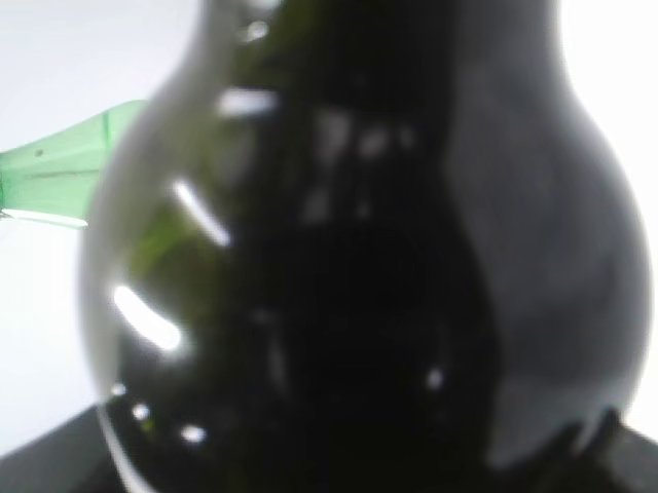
Query: Find the depth of the spot at pixel (628, 458).
Result: 68 mm
Query: More than 200 mm between the camera and the spot at pixel (49, 448)?
Result: Nope
Query: Pick the farther one: the spot at pixel (74, 471) or the spot at pixel (2, 387).
Result: The spot at pixel (2, 387)
